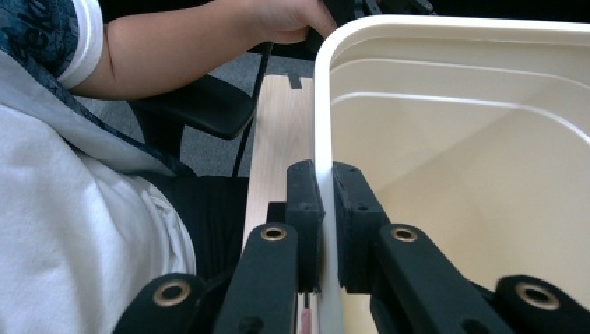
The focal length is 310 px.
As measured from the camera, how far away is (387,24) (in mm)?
131

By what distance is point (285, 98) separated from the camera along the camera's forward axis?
0.581 metres

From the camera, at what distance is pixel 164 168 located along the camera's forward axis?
51.1 centimetres

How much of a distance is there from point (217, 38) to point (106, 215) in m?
0.226

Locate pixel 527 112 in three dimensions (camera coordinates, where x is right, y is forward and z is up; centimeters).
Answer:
(14.0, 18.1, 3.3)

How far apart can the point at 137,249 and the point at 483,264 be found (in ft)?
1.104

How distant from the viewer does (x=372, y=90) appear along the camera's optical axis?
17.5cm

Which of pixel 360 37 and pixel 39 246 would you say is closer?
pixel 360 37

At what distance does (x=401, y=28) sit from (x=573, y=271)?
0.179m

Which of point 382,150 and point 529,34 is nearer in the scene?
point 529,34

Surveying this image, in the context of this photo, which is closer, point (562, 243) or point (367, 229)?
point (367, 229)

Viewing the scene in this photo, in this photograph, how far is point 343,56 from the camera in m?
0.147

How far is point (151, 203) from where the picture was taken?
1.404 feet

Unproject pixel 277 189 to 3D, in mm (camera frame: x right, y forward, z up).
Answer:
(-27, 465, -34)

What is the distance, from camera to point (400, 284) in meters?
0.057

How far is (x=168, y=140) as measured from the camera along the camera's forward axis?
1.722 ft

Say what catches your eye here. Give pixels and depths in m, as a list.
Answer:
- bin [453,173]: 0.217 m

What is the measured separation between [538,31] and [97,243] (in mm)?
374
